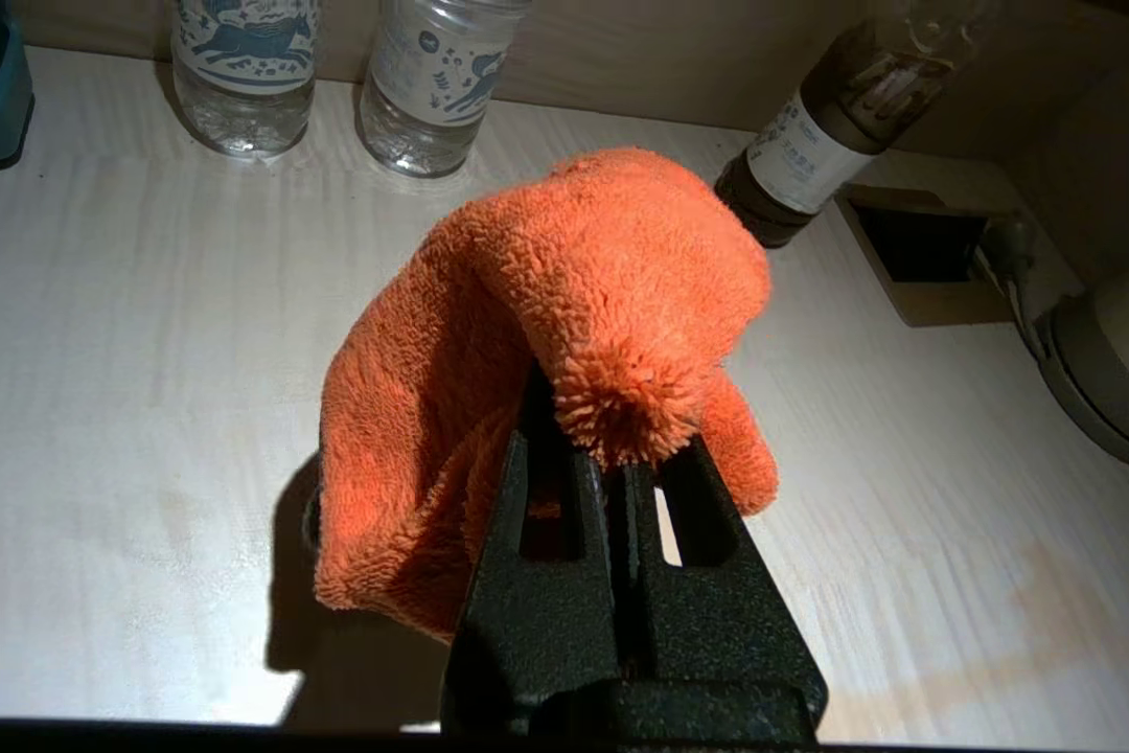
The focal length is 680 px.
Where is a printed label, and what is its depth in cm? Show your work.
Position in the image: (242, 40)
Edges: (171, 47), (314, 47)
Apparent size = 314 - 171 = 143 px
True size: about 6.1 cm
Distance = focal length * true size / apparent size = 680 * 6.1 / 143 = 29.0 cm
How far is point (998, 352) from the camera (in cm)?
50.3
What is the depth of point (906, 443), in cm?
41.8
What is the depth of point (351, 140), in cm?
37.0
